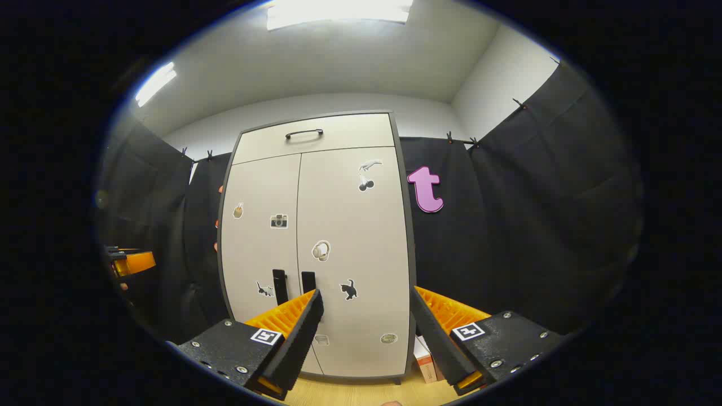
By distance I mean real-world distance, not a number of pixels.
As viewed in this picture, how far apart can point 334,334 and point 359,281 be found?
0.578 feet

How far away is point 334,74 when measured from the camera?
159.4 cm

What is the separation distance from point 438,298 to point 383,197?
1.080 ft

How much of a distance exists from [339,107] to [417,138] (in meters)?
1.273

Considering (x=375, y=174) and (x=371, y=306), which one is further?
(x=375, y=174)

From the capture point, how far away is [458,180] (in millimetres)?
1017

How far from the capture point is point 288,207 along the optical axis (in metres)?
0.424

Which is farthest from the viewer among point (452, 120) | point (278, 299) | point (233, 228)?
point (452, 120)

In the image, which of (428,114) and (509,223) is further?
(428,114)

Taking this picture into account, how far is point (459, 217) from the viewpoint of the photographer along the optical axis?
942 mm

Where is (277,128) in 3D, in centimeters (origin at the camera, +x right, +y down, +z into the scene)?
(-28.7, -30.4, 51.5)

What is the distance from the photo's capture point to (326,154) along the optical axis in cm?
47.0

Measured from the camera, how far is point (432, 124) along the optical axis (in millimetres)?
1841

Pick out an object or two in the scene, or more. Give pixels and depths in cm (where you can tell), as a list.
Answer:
- small box (424, 356)
- cabinet (338, 225): 40.8 cm

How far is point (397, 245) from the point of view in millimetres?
389

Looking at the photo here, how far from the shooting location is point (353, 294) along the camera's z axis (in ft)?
1.187

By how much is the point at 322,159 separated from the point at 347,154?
0.220 ft

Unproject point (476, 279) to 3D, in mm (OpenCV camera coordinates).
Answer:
(663, 475, 810)
